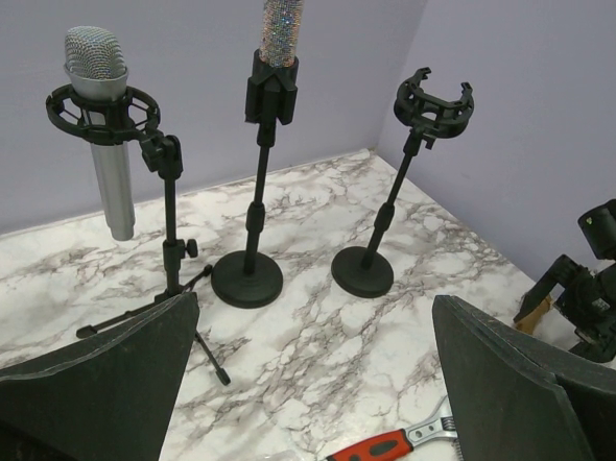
Q1. From the gripper, is the red-handled adjustable wrench located at (368, 456) toward the left or right edge of the image?
A1. Right

Q2. Across the image, toward the silver microphone located at (96, 70), which way does the red-handled adjustable wrench located at (368, 456) need to go? Left or right?
A2. Left

Q3. In the image, going from the silver microphone located at (96, 70) to the red-handled adjustable wrench located at (368, 456), is the direction up or down?
A3. Down

Q4. Would the fingertips go beyond being level with the silver microphone located at (96, 70) if the gripper moved 0.4 m the way it points? Return a boolean.
A4. True

